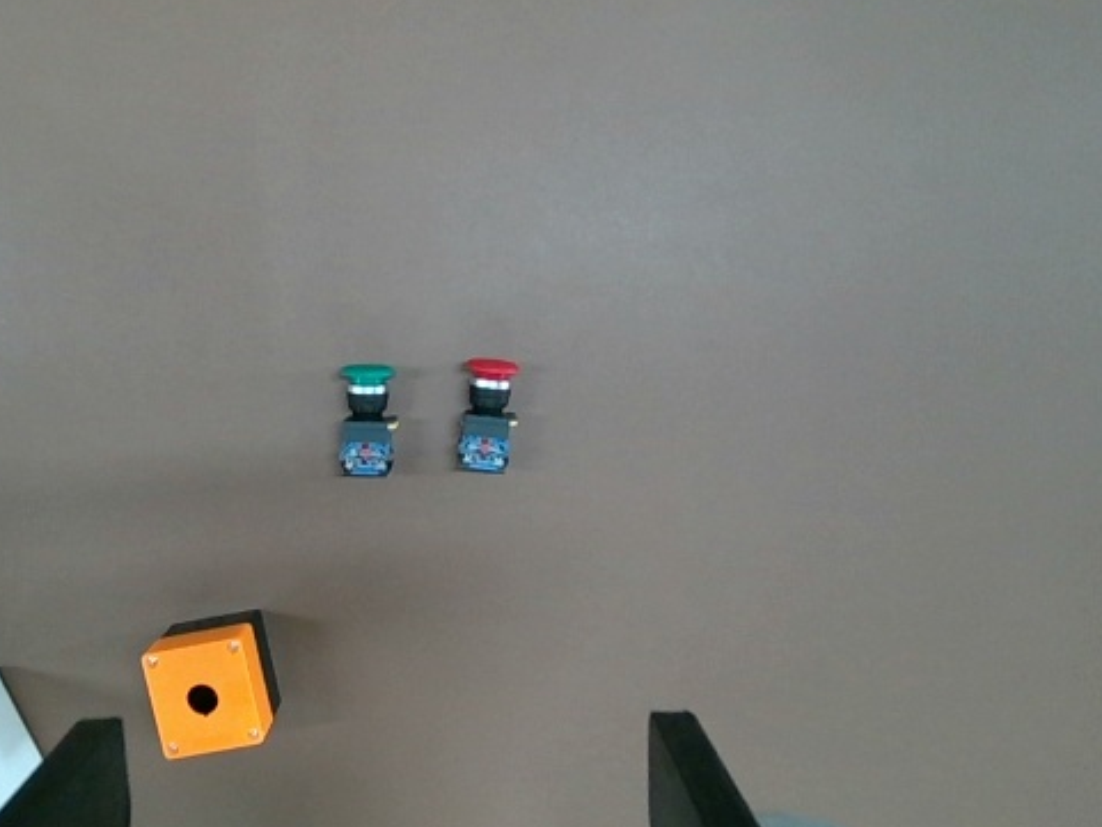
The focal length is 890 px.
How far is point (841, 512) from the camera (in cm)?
65.8
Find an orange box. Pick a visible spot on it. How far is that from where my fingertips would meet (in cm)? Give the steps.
Where the fingertips would meet: pixel (389, 729), depth: about 16.4 cm
Orange box: pixel (209, 667), depth: about 61.3 cm
Forward = object depth - fingertip depth = 61.3 - 16.4 = 44.9 cm
Right of the fingertips: about -15.4 cm
Down from the fingertips: about 12.1 cm
Total distance = sqrt(forward^2 + right^2 + down^2) = sqrt(44.9^2 + (-15.4)^2 + 12.1^2) = 49.0 cm
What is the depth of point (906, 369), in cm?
64.6
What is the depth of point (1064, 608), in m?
0.662
